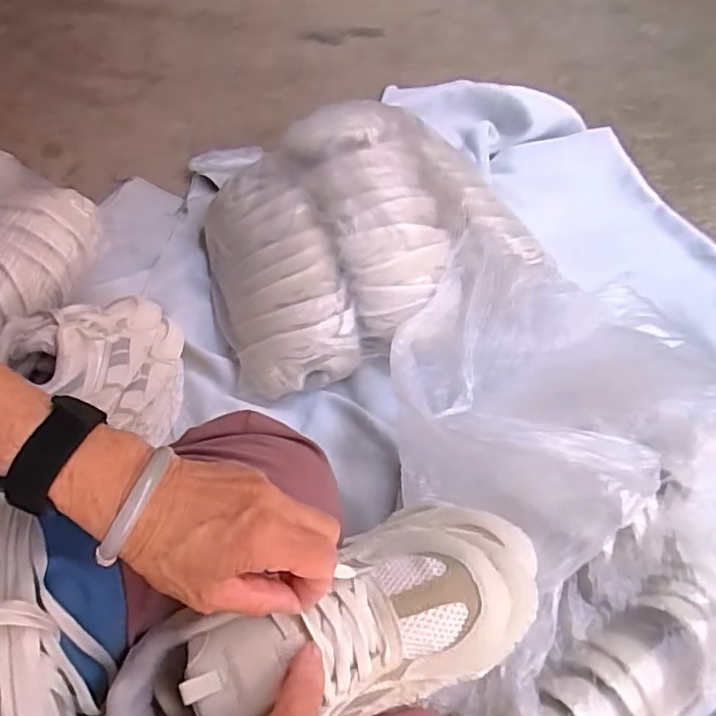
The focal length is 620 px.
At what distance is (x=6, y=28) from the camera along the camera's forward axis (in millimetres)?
1378

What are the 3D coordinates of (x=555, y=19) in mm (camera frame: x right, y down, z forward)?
(444, -789, 1537)

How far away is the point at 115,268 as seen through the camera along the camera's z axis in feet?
3.16

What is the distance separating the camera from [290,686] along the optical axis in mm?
306

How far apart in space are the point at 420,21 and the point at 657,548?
50.55 inches

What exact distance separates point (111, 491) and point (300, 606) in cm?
12.1

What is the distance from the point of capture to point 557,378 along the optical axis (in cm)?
75.9

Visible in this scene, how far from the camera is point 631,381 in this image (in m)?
0.71

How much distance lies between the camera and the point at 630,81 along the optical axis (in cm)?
139.5

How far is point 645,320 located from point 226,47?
1130 mm

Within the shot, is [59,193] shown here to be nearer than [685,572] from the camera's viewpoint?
No

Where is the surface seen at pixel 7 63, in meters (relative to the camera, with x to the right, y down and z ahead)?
(-0.819, -0.689, 1.332)

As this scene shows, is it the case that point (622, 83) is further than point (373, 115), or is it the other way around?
point (622, 83)

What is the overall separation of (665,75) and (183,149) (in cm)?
105.9

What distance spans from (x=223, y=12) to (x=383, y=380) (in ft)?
3.62

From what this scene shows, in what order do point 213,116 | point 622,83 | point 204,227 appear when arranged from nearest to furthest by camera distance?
point 204,227 → point 213,116 → point 622,83

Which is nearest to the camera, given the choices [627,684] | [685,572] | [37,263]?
[627,684]

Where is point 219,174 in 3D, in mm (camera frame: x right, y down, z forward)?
(-258, -335, 1103)

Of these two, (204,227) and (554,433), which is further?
(204,227)

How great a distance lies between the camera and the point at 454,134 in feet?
3.96

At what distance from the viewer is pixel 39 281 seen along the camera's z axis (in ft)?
2.50

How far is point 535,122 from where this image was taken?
122.2cm

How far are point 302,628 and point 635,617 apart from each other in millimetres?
401
